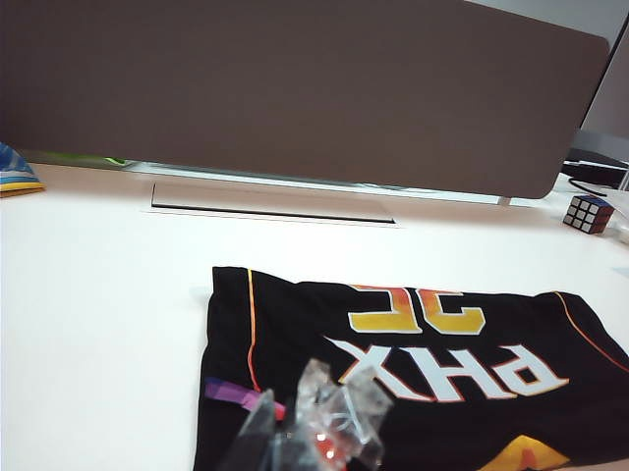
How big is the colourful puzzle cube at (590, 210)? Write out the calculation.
Actual span ≈ 7.0 cm
Endpoints: (581, 230), (596, 197)
Span in pixels = √((596 − 581)² + (230 − 197)²) = 36 px
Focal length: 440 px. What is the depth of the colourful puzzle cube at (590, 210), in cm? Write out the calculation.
Distance from the camera = focal length × actual span ÷ span in pixels = 440 × 7.0 ÷ 36 = 85.6 cm
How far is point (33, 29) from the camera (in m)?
0.584
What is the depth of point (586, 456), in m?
0.341
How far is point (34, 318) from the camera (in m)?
0.375
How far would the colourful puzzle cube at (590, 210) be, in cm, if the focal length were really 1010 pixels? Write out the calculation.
Distance from the camera = focal length × actual span ÷ span in pixels = 1010 × 7.0 ÷ 36 = 196.4 cm
